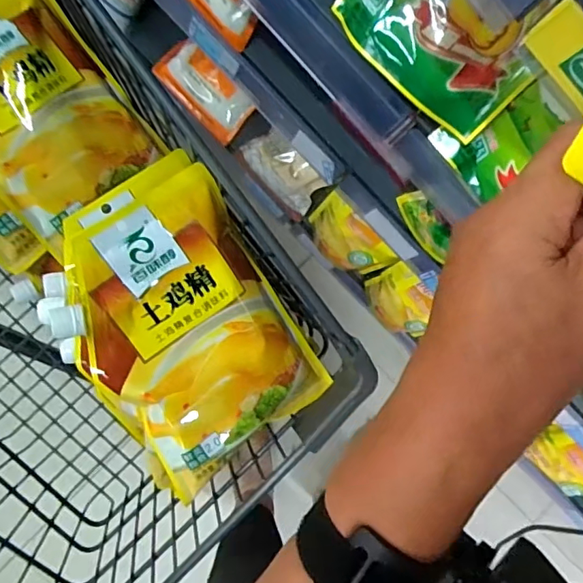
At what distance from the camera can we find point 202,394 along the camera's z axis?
14.54 inches

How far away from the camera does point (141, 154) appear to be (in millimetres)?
468

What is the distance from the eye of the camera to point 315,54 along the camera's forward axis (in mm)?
451

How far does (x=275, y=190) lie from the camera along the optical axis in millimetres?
874

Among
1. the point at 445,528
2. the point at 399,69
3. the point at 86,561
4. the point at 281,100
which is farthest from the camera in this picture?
the point at 281,100

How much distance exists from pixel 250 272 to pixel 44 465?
39.1 cm

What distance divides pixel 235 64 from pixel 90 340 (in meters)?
0.44

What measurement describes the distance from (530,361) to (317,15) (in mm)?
366

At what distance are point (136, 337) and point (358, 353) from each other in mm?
166

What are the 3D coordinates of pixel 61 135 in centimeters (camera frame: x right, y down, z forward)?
(-18.9, -12.8, 42.3)

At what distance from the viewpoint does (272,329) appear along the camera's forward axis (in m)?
0.40

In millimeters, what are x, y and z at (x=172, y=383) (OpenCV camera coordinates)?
(-83, 64, 361)

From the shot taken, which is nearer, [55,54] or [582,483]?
[55,54]

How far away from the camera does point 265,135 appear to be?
2.763ft

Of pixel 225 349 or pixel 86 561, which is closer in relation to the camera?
pixel 225 349

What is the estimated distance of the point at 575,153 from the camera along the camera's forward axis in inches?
7.27

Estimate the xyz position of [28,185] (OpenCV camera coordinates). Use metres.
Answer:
(-0.210, -0.084, 0.411)

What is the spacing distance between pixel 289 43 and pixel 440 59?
14.3 cm

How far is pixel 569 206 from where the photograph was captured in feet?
0.59

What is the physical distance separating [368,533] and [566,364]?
9.0 cm

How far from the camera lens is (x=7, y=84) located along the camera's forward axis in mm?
395

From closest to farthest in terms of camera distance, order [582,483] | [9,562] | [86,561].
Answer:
[9,562] < [86,561] < [582,483]

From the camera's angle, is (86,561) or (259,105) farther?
(259,105)
